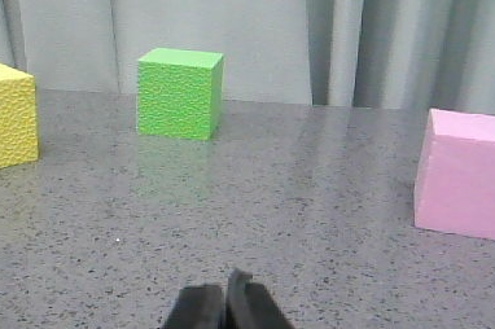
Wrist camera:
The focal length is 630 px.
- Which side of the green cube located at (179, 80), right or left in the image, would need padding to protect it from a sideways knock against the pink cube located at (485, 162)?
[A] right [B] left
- [A]
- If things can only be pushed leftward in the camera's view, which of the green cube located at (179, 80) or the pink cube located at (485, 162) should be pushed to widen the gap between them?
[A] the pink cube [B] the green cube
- [B]
